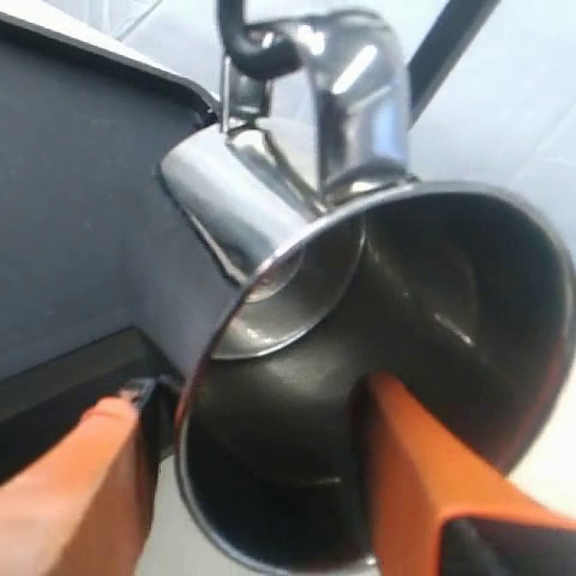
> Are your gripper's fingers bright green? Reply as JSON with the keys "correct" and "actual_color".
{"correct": false, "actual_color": "orange"}
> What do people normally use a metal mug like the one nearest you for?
It is normally used for holding and drinking beverages.
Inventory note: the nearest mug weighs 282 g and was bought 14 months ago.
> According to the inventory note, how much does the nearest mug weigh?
The nearest mug weighs 282 g.
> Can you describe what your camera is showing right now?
Shiny metal mugs hang close together from a dark hook or rack, with my orange gripper fingers around the rim of the nearest one and a dark grey panel-like object to the left.
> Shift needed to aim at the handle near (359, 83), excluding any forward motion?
15 millimeters right / 66 millimeters up
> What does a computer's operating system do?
It manages the computer's hardware and lets other programs run on it.
